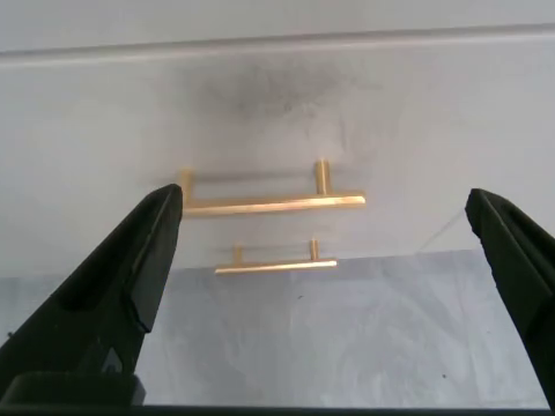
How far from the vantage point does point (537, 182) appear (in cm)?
29.2

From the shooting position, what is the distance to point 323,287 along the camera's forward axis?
27.13 inches

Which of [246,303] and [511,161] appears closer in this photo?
[511,161]

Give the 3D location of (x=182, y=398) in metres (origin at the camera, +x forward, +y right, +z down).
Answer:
(0.651, -0.161, 0.323)

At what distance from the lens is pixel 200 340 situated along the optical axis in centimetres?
68.5

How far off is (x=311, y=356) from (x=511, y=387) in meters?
0.337

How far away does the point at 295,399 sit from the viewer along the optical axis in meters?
0.630

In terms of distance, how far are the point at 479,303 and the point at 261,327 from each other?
0.390 metres

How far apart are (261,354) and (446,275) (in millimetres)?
360

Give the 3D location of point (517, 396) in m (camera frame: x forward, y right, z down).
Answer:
(0.598, 0.396, 0.312)

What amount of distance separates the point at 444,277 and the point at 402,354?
0.156 metres

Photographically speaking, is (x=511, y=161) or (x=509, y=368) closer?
(x=511, y=161)

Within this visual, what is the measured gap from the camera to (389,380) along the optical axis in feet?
2.053

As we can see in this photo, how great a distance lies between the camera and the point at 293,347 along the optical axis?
0.660m

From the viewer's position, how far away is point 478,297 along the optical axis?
2.147 feet

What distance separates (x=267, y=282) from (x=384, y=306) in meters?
0.215

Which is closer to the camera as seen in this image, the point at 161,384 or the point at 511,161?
the point at 511,161

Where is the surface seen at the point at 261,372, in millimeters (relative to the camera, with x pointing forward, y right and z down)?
(652, -26, 283)

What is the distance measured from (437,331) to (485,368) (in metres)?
0.095

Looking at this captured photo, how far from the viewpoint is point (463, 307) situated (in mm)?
652

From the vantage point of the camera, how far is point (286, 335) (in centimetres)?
66.8
